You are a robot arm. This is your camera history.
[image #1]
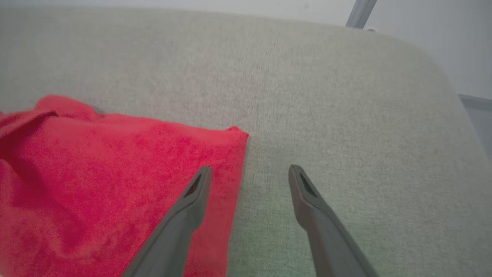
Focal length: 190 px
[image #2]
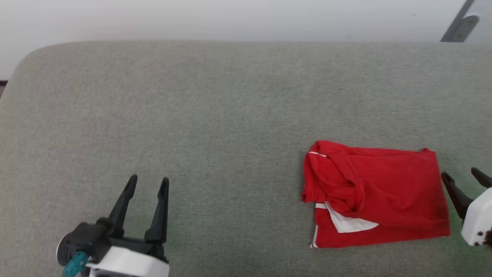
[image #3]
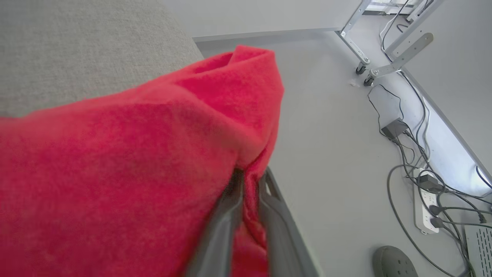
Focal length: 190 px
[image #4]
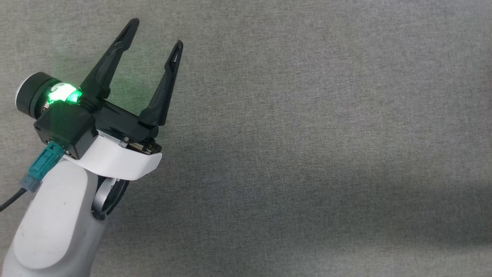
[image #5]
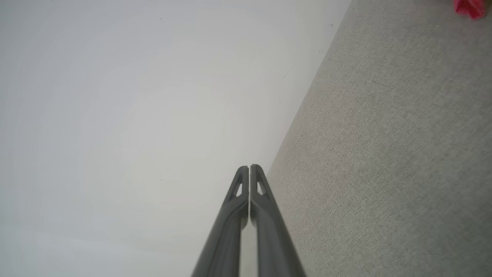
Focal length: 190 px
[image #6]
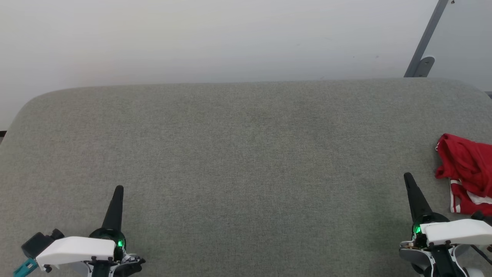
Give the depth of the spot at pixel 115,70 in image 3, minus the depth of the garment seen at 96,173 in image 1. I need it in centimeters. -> 3.7
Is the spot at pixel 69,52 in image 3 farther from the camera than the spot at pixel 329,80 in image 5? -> No.
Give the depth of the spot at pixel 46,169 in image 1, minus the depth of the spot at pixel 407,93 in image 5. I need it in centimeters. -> -3.0
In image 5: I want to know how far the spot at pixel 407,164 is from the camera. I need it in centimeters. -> 14.9
